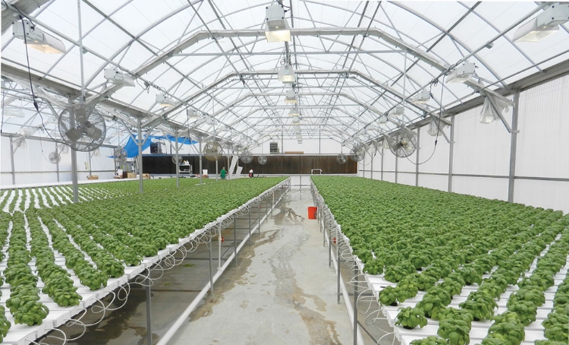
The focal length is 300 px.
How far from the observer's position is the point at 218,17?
9375mm

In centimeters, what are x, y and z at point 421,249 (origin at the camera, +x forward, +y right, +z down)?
(368, 168, 95)

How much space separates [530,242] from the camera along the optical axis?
4.08m

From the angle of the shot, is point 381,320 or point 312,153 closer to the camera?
point 381,320

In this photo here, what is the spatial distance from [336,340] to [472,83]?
880cm

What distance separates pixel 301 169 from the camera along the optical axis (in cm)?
3425

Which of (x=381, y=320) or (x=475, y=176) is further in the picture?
(x=475, y=176)

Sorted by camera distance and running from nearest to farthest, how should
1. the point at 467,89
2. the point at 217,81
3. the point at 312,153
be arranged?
1. the point at 467,89
2. the point at 217,81
3. the point at 312,153

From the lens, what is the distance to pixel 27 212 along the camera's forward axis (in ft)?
22.5

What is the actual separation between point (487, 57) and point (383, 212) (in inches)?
236

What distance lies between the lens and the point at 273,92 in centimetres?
1917

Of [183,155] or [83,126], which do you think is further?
[183,155]

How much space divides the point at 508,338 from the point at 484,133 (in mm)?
11377

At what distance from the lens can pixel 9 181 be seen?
21.3 meters

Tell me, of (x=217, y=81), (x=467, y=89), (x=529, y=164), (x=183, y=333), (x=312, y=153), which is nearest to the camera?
(x=183, y=333)

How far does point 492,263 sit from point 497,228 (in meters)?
2.30

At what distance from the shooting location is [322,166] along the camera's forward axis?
34062 mm

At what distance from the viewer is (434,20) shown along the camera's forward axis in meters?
8.52

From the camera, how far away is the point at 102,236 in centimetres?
427

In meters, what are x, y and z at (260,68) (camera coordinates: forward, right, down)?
(15.02, -1.20, -5.20)

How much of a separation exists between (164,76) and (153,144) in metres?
23.5

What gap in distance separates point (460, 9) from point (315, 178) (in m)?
15.2

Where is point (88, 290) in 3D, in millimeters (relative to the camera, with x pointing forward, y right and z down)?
(2654, -1738, 1046)
